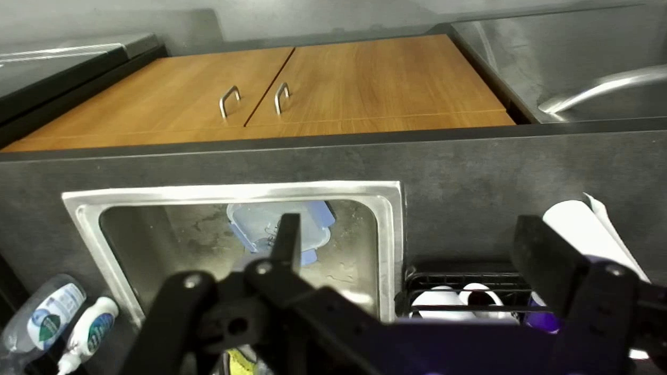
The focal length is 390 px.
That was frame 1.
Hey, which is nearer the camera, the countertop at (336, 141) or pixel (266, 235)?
countertop at (336, 141)
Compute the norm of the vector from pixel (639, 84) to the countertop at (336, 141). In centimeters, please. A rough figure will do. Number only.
44
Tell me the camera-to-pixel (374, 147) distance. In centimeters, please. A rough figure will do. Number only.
54
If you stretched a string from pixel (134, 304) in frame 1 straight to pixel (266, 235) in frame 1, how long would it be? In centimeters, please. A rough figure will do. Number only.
29
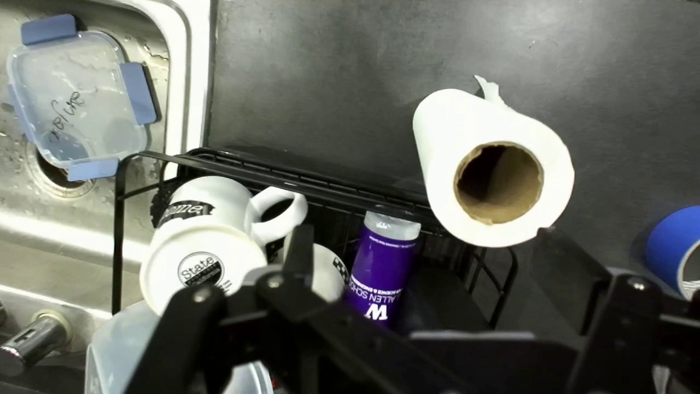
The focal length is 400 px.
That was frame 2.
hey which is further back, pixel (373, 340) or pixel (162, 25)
pixel (162, 25)
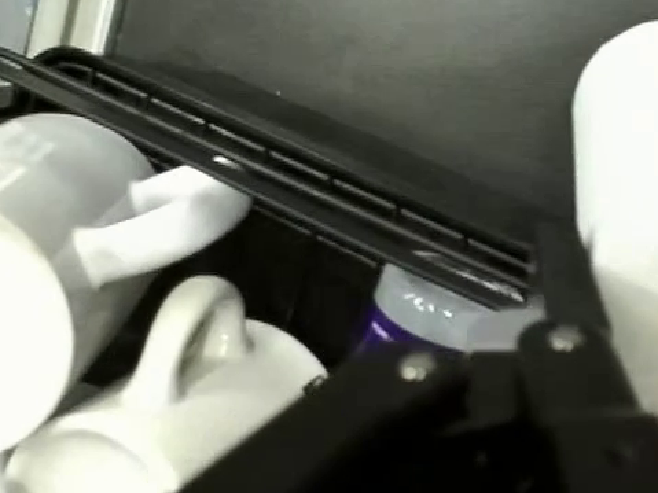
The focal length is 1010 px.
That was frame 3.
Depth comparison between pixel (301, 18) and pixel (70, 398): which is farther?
pixel (301, 18)
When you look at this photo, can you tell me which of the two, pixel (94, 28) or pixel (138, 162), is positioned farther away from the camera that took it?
pixel (94, 28)
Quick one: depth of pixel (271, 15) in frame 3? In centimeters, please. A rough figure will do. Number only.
41
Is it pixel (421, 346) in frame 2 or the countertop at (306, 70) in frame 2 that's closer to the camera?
pixel (421, 346) in frame 2
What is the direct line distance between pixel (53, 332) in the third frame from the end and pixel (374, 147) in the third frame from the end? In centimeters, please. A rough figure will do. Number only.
64
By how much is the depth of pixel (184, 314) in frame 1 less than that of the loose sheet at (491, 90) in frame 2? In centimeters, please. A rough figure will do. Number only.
27
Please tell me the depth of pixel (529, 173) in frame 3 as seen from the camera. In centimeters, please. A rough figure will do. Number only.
37
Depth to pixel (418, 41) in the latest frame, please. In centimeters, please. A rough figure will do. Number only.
39
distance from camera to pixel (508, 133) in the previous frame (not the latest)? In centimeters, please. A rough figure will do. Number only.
18
